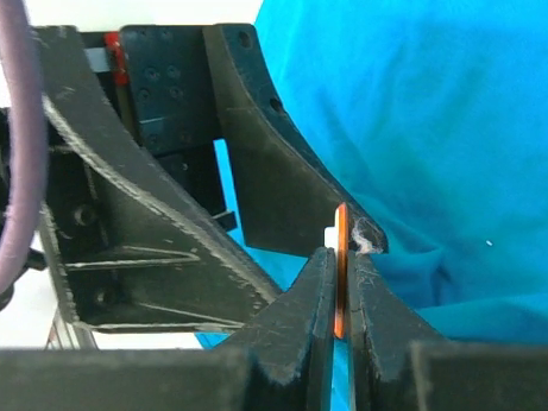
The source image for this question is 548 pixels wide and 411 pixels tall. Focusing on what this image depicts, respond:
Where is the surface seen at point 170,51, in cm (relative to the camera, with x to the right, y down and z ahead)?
(-4.0, -6.2, 21.4)

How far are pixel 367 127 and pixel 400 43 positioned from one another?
0.051 m

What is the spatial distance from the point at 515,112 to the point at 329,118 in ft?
0.433

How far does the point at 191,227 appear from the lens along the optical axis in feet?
0.534

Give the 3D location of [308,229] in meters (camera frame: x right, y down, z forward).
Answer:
(0.015, 0.010, 0.211)

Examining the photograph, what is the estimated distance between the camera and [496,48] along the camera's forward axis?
231 mm

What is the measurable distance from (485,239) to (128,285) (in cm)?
14.9

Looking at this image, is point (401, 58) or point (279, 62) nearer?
point (401, 58)

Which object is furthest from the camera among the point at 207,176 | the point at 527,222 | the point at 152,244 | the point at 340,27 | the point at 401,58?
the point at 340,27

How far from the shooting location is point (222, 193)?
242 mm

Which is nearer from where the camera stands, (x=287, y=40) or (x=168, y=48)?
(x=168, y=48)

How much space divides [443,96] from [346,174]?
0.078 m

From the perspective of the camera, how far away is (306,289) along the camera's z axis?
10.8 centimetres

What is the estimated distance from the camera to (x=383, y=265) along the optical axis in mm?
234

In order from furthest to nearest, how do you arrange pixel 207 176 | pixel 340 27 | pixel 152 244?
pixel 340 27
pixel 207 176
pixel 152 244

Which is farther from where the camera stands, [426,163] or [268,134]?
[426,163]

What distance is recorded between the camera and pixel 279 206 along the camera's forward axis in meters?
0.217

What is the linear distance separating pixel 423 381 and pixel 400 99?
0.265 m

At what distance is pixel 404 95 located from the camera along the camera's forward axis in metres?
0.277

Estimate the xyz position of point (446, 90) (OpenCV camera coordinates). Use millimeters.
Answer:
(88, -59, 253)

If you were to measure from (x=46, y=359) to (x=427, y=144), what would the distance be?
0.804 ft

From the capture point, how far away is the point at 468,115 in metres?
0.240

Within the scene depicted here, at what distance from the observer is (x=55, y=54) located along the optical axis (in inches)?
6.65
